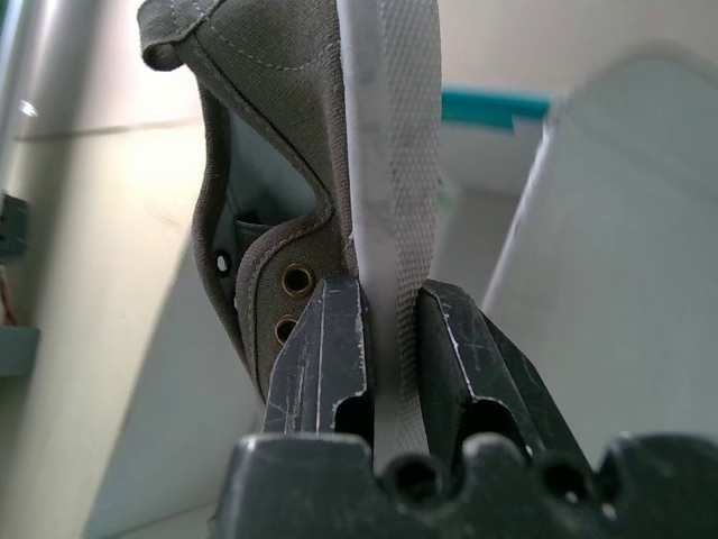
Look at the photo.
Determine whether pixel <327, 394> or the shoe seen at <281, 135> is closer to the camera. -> pixel <327, 394>
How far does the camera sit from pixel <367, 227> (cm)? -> 8.5 cm
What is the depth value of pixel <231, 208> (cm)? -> 13.8 cm
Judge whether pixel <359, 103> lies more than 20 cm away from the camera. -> no
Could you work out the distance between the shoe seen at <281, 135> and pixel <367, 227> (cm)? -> 4.2 cm
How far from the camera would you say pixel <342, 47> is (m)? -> 0.081 m
